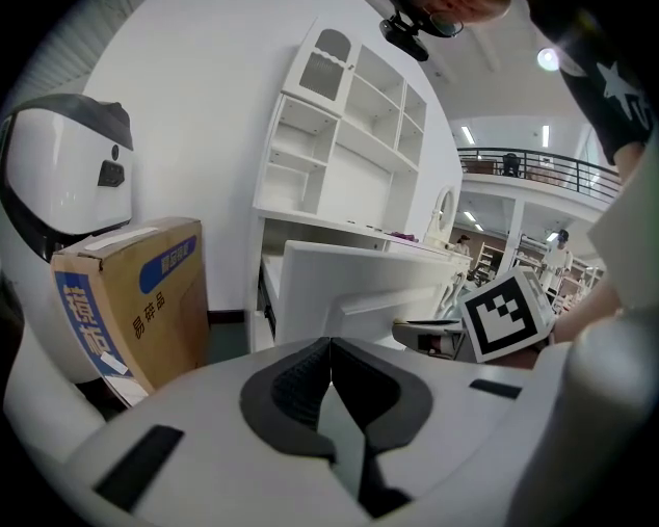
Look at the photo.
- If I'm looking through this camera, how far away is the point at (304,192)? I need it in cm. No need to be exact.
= 85
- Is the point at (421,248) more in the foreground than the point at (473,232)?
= yes
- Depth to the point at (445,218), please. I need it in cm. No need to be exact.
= 190
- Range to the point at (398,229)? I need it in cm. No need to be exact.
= 109
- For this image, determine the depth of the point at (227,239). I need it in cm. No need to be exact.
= 71
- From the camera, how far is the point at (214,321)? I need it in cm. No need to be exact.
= 84
